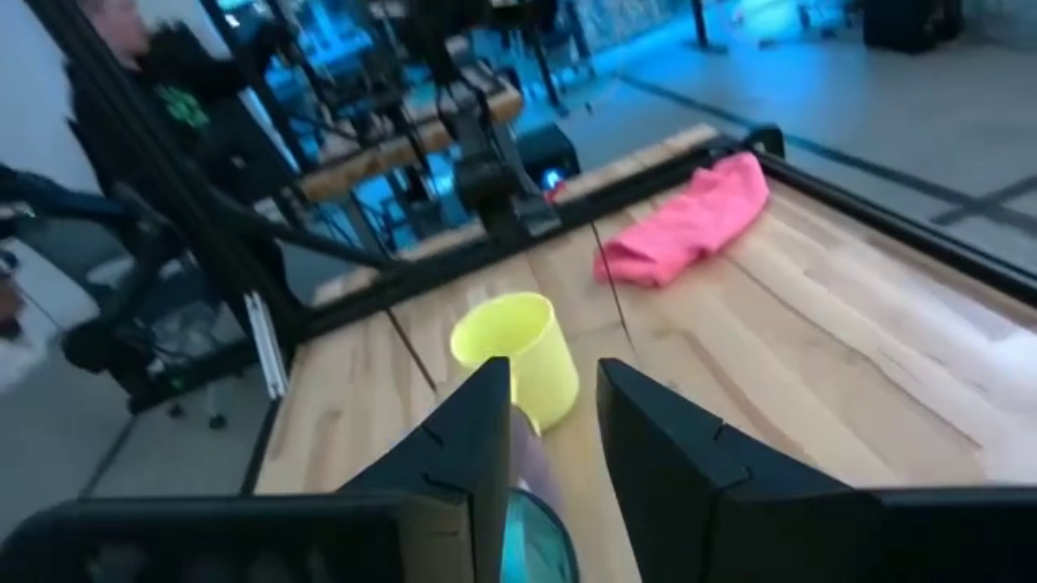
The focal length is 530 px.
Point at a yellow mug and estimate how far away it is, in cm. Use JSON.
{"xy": [509, 329], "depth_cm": 44.8}
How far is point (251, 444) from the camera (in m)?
0.66
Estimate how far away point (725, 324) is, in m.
0.53
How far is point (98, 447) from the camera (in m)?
2.41
